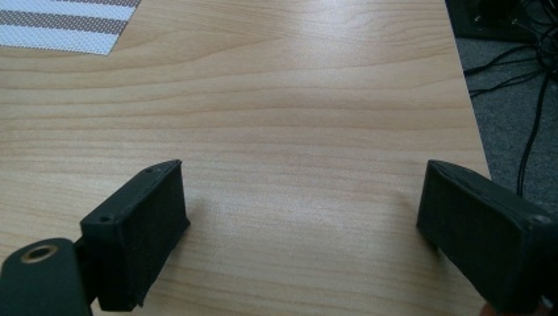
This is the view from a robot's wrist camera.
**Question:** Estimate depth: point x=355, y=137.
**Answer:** about 0.119 m

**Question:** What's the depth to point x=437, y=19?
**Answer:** about 0.155 m

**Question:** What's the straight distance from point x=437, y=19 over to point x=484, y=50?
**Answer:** about 1.304 m

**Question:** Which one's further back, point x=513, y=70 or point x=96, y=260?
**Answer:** point x=513, y=70

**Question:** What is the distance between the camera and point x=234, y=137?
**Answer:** about 0.119 m

